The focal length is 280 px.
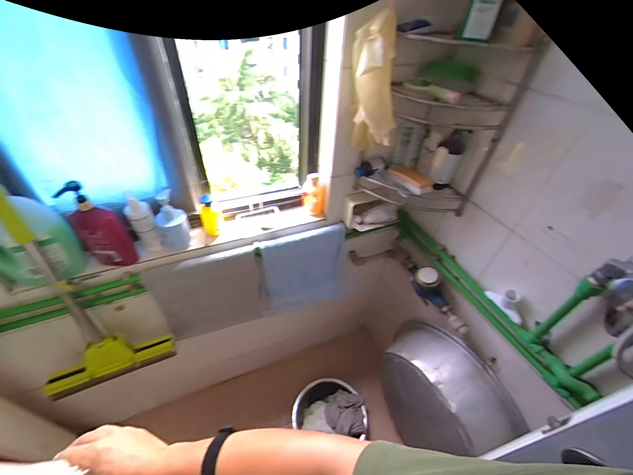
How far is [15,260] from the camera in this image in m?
0.64

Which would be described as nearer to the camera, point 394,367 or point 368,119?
point 368,119

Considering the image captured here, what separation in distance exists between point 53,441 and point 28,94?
1021mm

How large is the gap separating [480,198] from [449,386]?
0.65 meters

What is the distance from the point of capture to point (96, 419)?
121.1 cm

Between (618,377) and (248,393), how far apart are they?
1.49m

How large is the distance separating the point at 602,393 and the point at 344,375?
43.57 inches

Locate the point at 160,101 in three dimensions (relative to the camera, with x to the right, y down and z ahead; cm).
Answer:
(-36.9, -32.0, 65.8)

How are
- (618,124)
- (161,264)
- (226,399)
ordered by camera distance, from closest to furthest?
(618,124) < (161,264) < (226,399)

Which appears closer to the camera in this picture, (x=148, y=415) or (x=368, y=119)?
(x=368, y=119)

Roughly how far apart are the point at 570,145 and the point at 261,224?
80.1cm

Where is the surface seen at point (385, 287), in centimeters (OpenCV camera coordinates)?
(34.8, 24.8, 140.0)

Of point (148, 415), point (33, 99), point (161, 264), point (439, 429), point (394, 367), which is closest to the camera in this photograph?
point (33, 99)

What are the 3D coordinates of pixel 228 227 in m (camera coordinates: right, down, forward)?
(-0.279, -0.033, 0.884)

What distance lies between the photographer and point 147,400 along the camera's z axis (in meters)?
1.31

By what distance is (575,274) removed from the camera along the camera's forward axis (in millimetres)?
607

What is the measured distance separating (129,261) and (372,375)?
4.114 ft

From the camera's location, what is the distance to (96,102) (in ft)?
2.08

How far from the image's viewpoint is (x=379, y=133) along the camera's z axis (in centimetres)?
73.2

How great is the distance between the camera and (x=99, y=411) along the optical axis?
121.1 cm

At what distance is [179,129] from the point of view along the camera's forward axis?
0.69 m

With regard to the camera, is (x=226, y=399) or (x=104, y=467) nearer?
(x=104, y=467)

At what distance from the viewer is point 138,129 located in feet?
2.26
